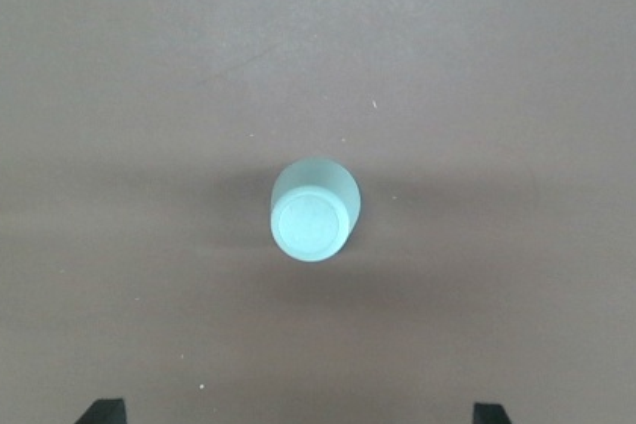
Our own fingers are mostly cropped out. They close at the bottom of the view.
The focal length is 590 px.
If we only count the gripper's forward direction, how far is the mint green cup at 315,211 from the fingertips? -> Close to 0.26 meters.
